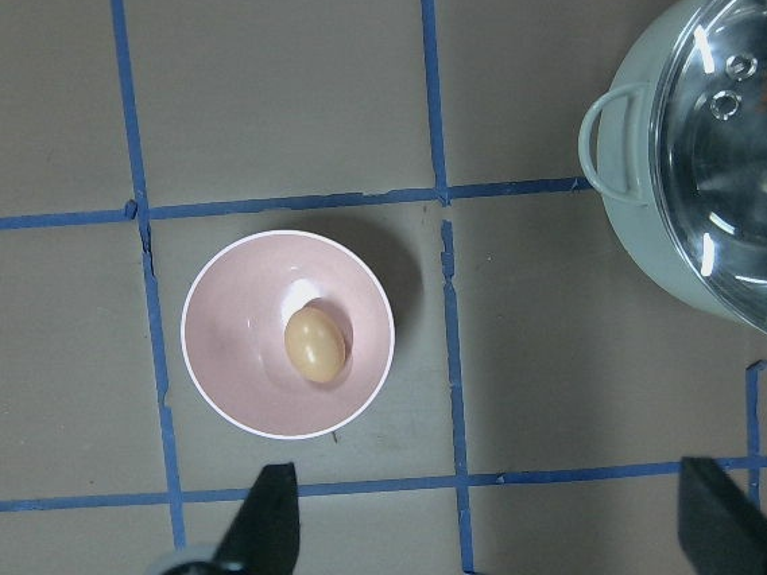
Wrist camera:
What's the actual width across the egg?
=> About 4.7 centimeters
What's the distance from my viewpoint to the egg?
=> About 46.8 centimeters
